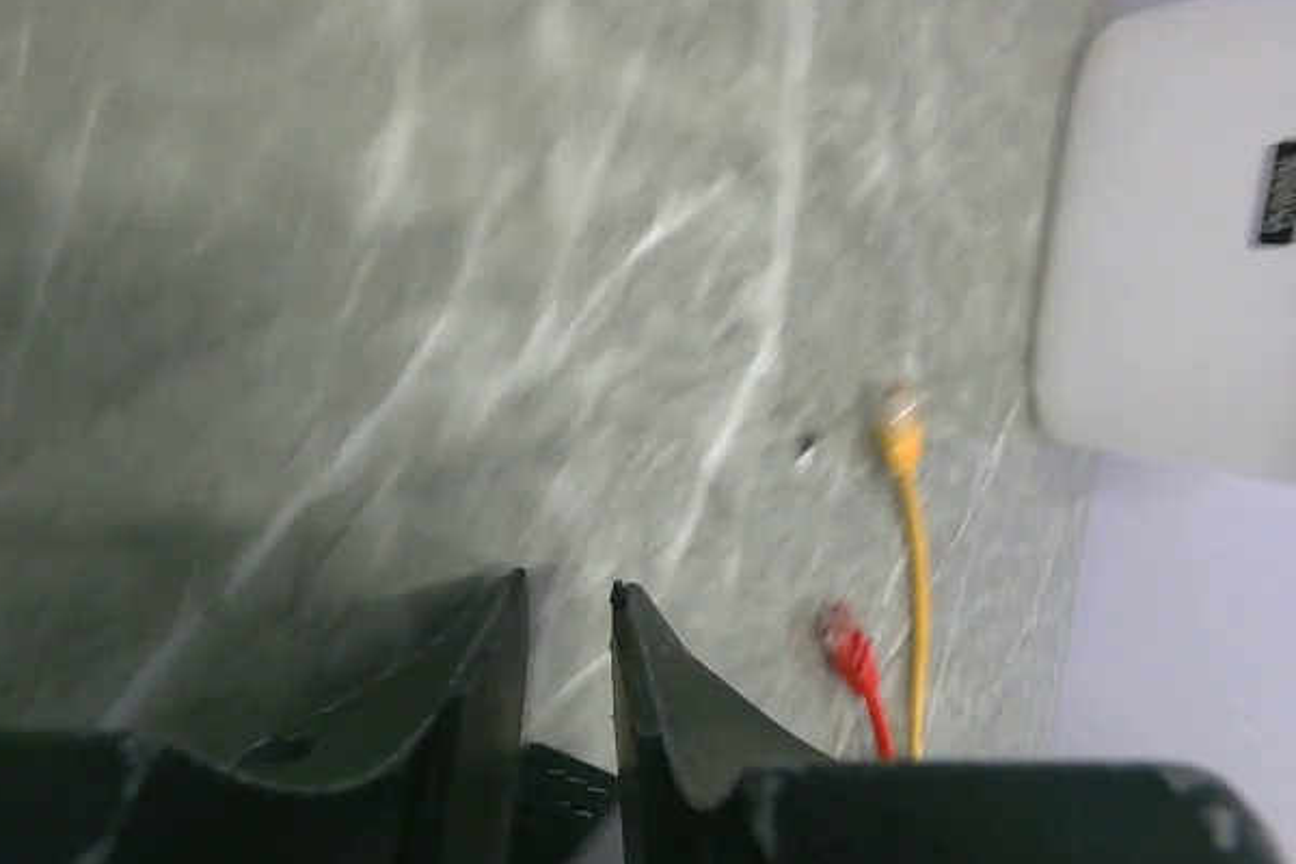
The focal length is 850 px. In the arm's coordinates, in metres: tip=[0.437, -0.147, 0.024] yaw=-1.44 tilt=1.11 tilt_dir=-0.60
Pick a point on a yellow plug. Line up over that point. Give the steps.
Yellow plug: pixel (899, 426)
Going straight down, the gripper lands at: (521, 585)
Gap right in the picture ≈ 0.159 m
Gap up in the picture ≈ 0.022 m
Picture right, in the arm's axes = (cos(yaw), sin(yaw)) = (cos(-1.44), sin(-1.44)) = (0.130, -0.991)
Picture up, in the arm's axes = (-sin(yaw), cos(yaw)) = (0.991, 0.130)
Move = gap right × picture right + gap up × picture up = 0.159 × (0.130, -0.991) + 0.022 × (0.991, 0.130) = (0.042, -0.155) m
Target = tip + move = (0.437, -0.147) + (0.042, -0.155) = (0.479, -0.302) m
Distance to move = √(0.042² + (-0.155)²) = 0.161 m
Lined up before the move (within 0.02 m)? 0.161 ≥ 0.02, so no
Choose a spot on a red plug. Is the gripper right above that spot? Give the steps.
Red plug: pixel (852, 657)
Going straight down, the gripper lands at: (521, 585)
Gap right in the picture ≈ 0.154 m
Gap up in the picture ≈ -0.056 m
Picture right, in the arm's axes = (cos(yaw), sin(yaw)) = (cos(-1.44), sin(-1.44)) = (0.130, -0.991)
Picture up, in the arm's axes = (-sin(yaw), cos(yaw)) = (0.991, 0.130)
Move = gap right × picture right + gap up × picture up = 0.154 × (0.130, -0.991) + (-0.056) × (0.991, 0.130) = (-0.035, -0.160) m
Target = tip + move = (0.437, -0.147) + (-0.035, -0.160) = (0.402, -0.307) m
Distance to move = √((-0.035)² + (-0.160)²) = 0.164 m
Lined up (within 0.02 m)? 0.164 ≥ 0.02, so no
